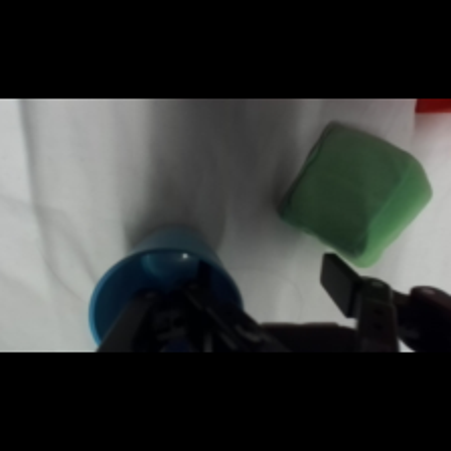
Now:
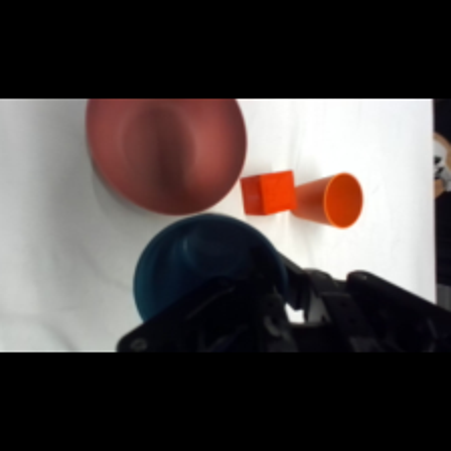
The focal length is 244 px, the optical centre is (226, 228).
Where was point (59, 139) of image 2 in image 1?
out of view
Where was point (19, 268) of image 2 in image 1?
[17, 143]
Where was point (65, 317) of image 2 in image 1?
[79, 234]
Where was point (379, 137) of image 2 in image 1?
out of view
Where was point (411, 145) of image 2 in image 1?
out of view
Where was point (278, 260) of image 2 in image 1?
on the gripper
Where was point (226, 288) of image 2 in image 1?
on the gripper
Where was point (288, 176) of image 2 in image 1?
out of view
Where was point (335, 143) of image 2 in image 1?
out of view
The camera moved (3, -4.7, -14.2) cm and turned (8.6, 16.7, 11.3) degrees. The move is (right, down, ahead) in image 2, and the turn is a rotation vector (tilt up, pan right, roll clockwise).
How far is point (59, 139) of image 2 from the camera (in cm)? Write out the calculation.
Same point in image 1: out of view, so can't triangulate
Depth by eye: about 27.2 cm
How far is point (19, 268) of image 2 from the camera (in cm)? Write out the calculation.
Same point in image 1: (17, 143)
Lens distortion: small
Corrected for the turn = (17, 143) rotated by (-8.6, -16.7, -11.3) degrees = (-157, 222)
Disparity in x = -157 - 19 = -176 px
Pixels from centre = -157 - 226 = -383 px
Depth = (focal length * move right - pixels from centre * move ahead) / disparity = (244 * 3 - (-383) * (-14.2)) / (-176) = (732 - 5438.6) / (-176) = -4706.6 / (-176) = 26.7 cm
